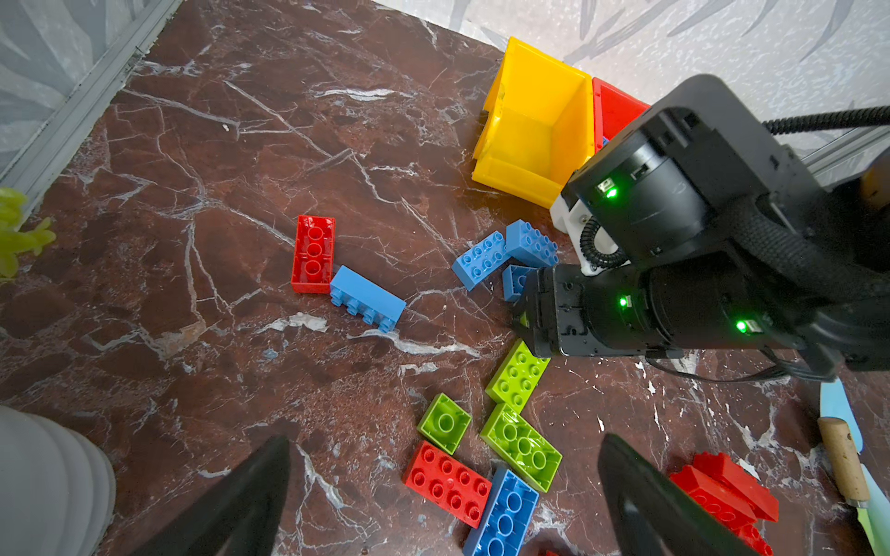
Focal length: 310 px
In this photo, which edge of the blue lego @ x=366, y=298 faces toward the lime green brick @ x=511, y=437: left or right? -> right
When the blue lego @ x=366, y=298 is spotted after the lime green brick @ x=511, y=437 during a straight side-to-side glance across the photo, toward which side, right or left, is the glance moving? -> left
